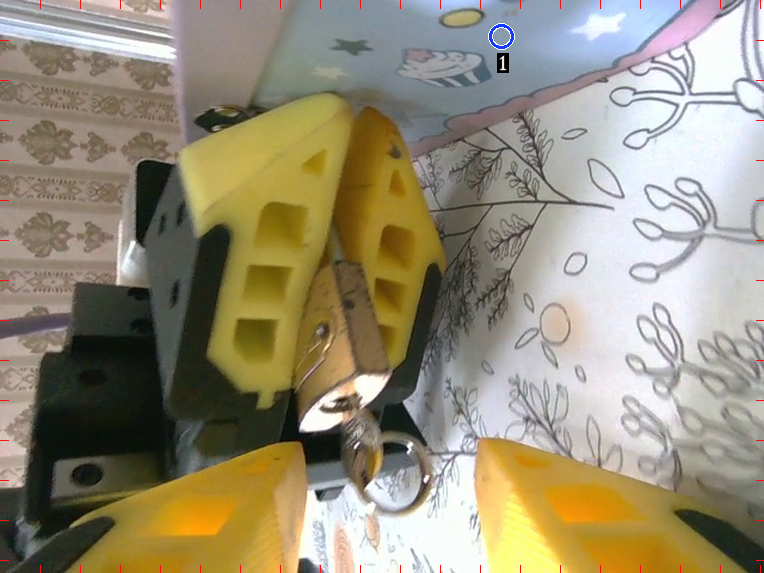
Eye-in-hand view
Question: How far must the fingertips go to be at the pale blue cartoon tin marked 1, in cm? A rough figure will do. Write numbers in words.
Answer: eight centimetres

